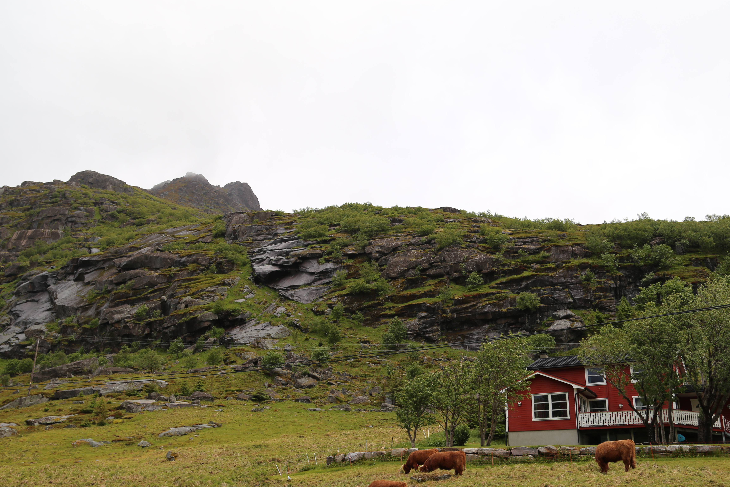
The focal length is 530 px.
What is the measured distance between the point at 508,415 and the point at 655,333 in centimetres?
1395

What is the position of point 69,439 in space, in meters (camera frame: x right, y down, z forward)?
(-28.23, 18.72, 48.60)

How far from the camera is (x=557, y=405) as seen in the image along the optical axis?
43.6 meters

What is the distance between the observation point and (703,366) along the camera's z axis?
34732 millimetres

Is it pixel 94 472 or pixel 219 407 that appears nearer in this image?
pixel 94 472

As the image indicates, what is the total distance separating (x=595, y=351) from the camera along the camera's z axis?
41568 millimetres

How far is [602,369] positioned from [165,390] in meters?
54.0

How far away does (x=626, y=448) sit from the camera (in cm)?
2311

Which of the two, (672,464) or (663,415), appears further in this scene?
(663,415)

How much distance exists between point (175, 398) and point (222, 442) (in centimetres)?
2247

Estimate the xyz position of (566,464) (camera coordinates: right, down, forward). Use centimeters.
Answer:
(1010, 1115, 2684)

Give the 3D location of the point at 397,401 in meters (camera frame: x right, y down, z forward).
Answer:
(2.62, 13.01, 43.24)

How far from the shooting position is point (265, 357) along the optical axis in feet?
246

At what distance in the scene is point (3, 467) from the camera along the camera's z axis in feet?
126

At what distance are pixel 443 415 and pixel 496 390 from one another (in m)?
5.47

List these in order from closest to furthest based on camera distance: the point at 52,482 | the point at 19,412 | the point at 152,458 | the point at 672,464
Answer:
the point at 672,464 < the point at 52,482 < the point at 152,458 < the point at 19,412

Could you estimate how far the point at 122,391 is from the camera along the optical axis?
68.3 m

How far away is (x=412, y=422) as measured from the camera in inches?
1625

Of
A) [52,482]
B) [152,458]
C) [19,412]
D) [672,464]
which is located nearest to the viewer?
[672,464]

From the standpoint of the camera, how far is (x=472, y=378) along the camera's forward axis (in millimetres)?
39882

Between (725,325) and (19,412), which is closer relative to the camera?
(725,325)

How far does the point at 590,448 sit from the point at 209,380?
187ft

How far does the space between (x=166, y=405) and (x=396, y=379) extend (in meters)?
31.7
